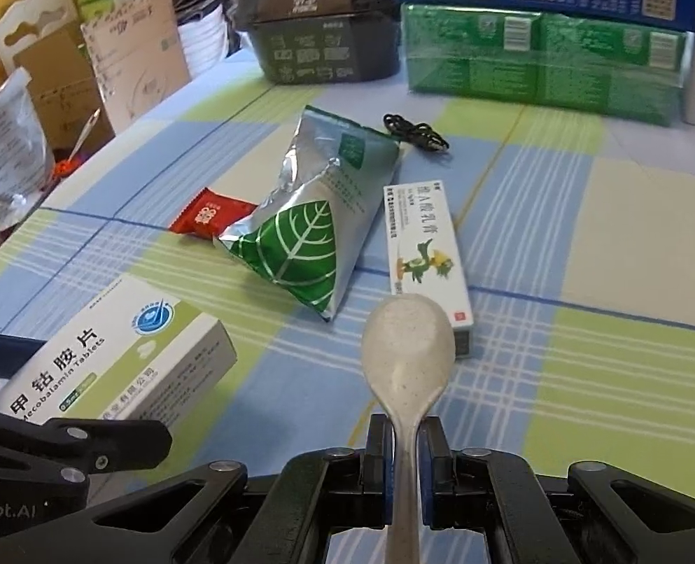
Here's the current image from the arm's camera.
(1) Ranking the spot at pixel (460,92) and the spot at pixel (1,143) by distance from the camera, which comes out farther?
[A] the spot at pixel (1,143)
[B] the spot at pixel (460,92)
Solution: A
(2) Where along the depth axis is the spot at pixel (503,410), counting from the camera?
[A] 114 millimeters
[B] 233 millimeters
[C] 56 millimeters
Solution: B
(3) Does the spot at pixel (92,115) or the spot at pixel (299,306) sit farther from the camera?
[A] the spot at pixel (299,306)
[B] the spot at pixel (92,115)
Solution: B
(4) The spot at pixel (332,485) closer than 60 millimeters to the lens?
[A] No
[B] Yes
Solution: A
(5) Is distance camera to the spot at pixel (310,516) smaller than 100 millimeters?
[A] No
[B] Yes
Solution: B
